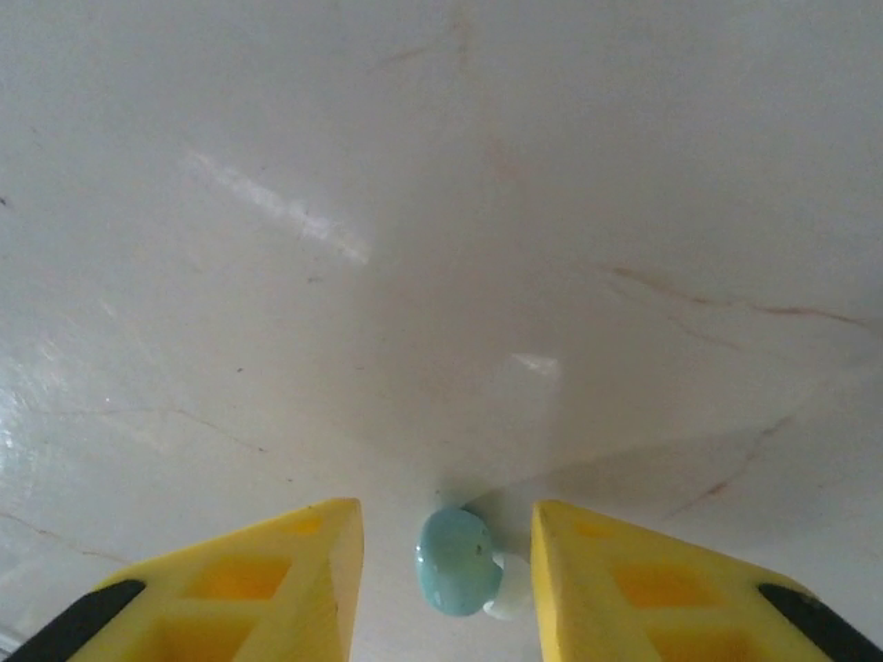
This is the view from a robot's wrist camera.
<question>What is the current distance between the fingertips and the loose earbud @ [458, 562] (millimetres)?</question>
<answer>12 mm</answer>
